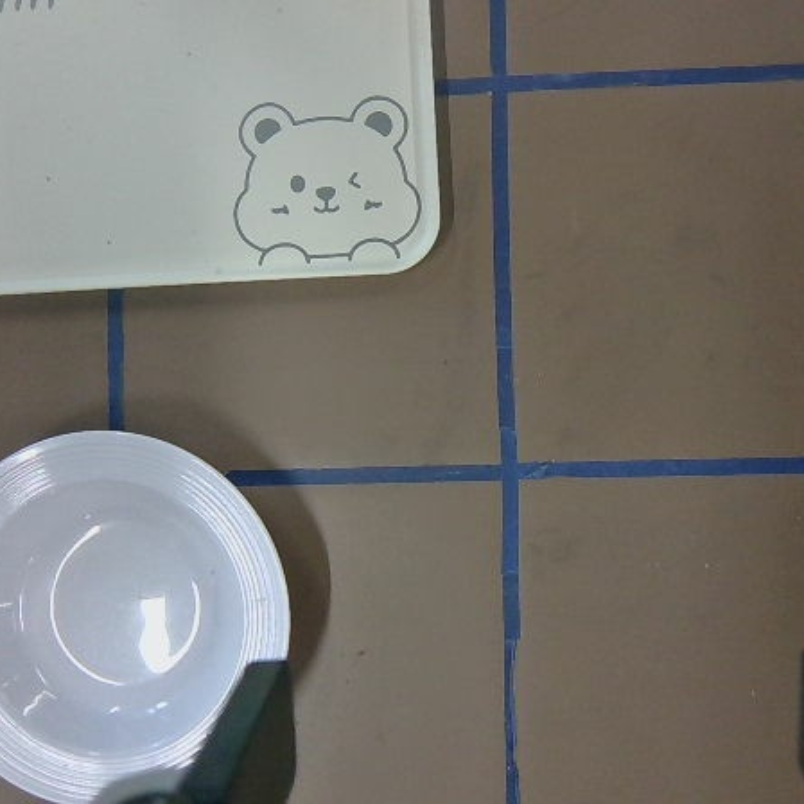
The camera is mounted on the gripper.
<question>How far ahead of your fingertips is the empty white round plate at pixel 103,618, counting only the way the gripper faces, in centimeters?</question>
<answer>In the gripper's forward direction, the gap from the tips to the empty white round plate at pixel 103,618 measures 34.8 cm.</answer>
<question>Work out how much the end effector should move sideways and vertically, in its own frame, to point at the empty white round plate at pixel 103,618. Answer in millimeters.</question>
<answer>To line the gripper up with the empty white round plate at pixel 103,618 in its own frame, it should move 248 mm to the left and 127 mm down.</answer>
